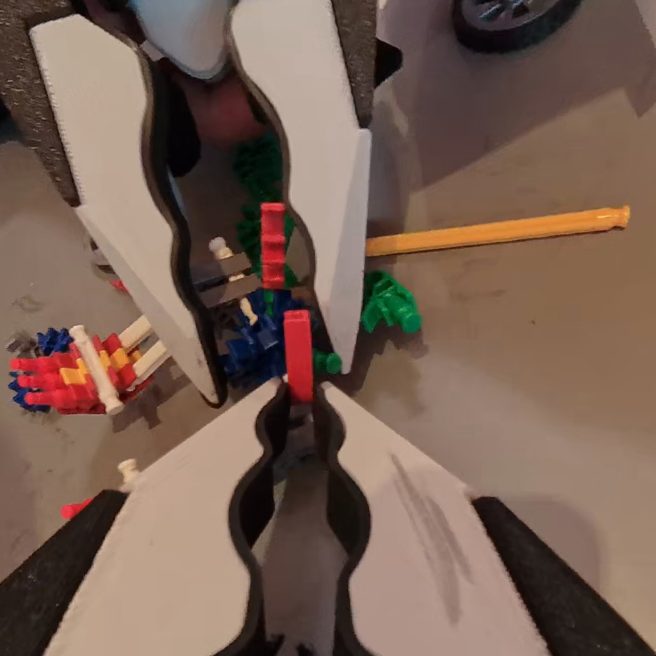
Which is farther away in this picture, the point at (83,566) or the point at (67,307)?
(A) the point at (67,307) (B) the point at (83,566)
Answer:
A
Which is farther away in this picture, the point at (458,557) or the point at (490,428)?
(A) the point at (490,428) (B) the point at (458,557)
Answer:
A
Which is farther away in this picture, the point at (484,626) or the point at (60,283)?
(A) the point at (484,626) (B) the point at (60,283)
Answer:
B
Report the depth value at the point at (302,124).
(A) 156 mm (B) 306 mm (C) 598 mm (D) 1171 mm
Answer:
A
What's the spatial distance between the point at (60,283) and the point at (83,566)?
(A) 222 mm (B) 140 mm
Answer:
A
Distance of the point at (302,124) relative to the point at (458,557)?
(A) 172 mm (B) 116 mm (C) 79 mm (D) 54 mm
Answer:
B
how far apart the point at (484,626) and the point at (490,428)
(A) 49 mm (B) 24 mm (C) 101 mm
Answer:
C
